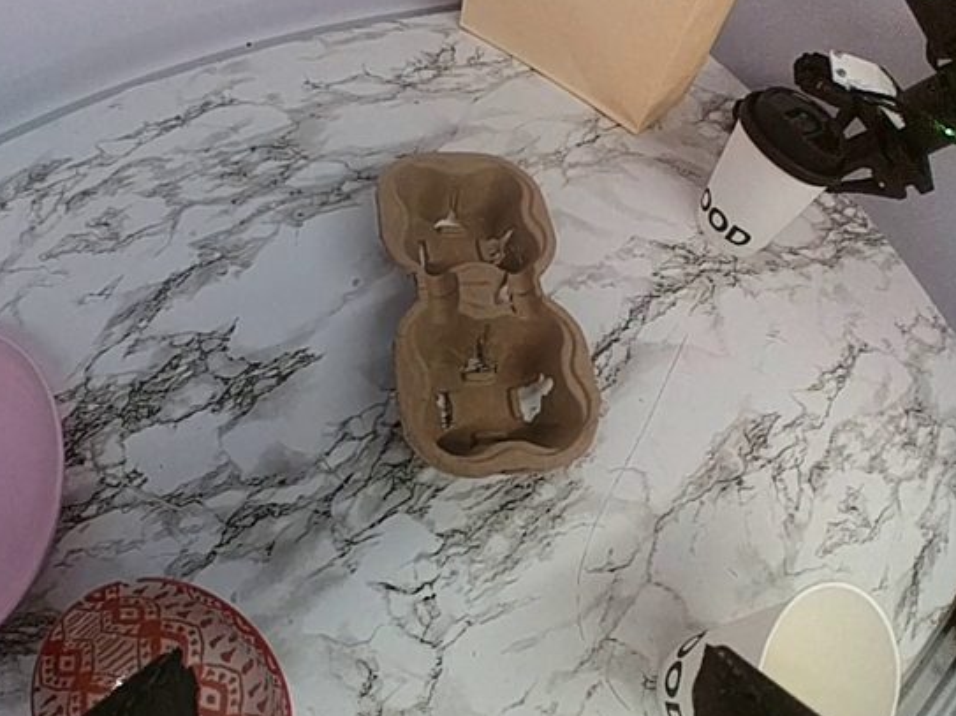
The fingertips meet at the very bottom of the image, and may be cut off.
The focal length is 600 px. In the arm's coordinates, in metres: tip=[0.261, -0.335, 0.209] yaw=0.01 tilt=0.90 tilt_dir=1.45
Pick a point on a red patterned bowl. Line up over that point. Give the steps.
Red patterned bowl: at (120, 627)
Where the gripper would land: (383, 669)
Error right in the picture: about -0.127 m
Error up in the picture: about 0.010 m
Picture right, in the arm's axes = (cos(yaw), sin(yaw)) = (cos(0.01), sin(0.01)) = (1.000, 0.010)
Picture up, in the arm's axes = (-sin(yaw), cos(yaw)) = (-0.010, 1.000)
Move = error right * picture right + error up * picture up = -0.127 * (1.000, 0.010) + 0.010 * (-0.010, 1.000) = (-0.127, 0.009) m
New position = tip + move = (0.261, -0.335) + (-0.127, 0.009) = (0.134, -0.326) m
Distance to move = sqrt((-0.127)^2 + 0.009^2) = 0.127 m
Lined up to begin with (within 0.02 m)? 0.127 >= 0.02, so no
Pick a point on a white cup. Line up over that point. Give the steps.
White cup: at (824, 644)
Where the gripper would land: (383, 669)
Error right in the picture: about 0.197 m
Error up in the picture: about -0.007 m (as if seen from straight overhead; perspective puts the point's pixel above the landing spot)
Picture right, in the arm's axes = (cos(yaw), sin(yaw)) = (cos(0.01), sin(0.01)) = (1.000, 0.010)
Picture up, in the arm's axes = (-sin(yaw), cos(yaw)) = (-0.010, 1.000)
Move = error right * picture right + error up * picture up = 0.197 * (1.000, 0.010) + (-0.007) * (-0.010, 1.000) = (0.197, -0.005) m
New position = tip + move = (0.261, -0.335) + (0.197, -0.005) = (0.458, -0.340) m
Distance to move = sqrt(0.197^2 + (-0.005)^2) = 0.197 m
Lined up to begin with (within 0.02 m)? 0.197 >= 0.02, so no
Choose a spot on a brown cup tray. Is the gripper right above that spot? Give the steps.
Brown cup tray: at (495, 382)
Where the gripper would land: (383, 669)
Error right in the picture: about 0.061 m
Error up in the picture: about 0.159 m
Picture right, in the arm's axes = (cos(yaw), sin(yaw)) = (cos(0.01), sin(0.01)) = (1.000, 0.010)
Picture up, in the arm's axes = (-sin(yaw), cos(yaw)) = (-0.010, 1.000)
Move = error right * picture right + error up * picture up = 0.061 * (1.000, 0.010) + 0.159 * (-0.010, 1.000) = (0.059, 0.160) m
New position = tip + move = (0.261, -0.335) + (0.059, 0.160) = (0.320, -0.175) m
Distance to move = sqrt(0.059^2 + 0.160^2) = 0.171 m
Lined up (within 0.02 m)? 0.171 >= 0.02, so no
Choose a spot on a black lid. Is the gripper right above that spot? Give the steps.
Black lid: at (786, 122)
Where the gripper would land: (383, 669)
Error right in the picture: about 0.244 m
Error up in the picture: about 0.304 m
Picture right, in the arm's axes = (cos(yaw), sin(yaw)) = (cos(0.01), sin(0.01)) = (1.000, 0.010)
Picture up, in the arm's axes = (-sin(yaw), cos(yaw)) = (-0.010, 1.000)
Move = error right * picture right + error up * picture up = 0.244 * (1.000, 0.010) + 0.304 * (-0.010, 1.000) = (0.241, 0.306) m
New position = tip + move = (0.261, -0.335) + (0.241, 0.306) = (0.502, -0.029) m
Distance to move = sqrt(0.241^2 + 0.306^2) = 0.390 m
Lined up (within 0.02 m)? 0.390 >= 0.02, so no
